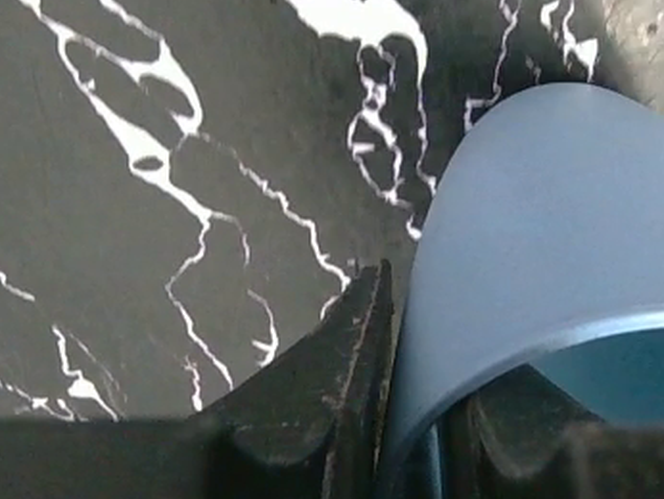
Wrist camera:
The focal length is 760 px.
* **point 492,298 depth:** 91 mm
* **point 85,357 distance from viewpoint:** 230 mm
* **point 27,16 vs point 576,283 nearer camera:** point 576,283
* **depth of point 382,400:** 84 mm
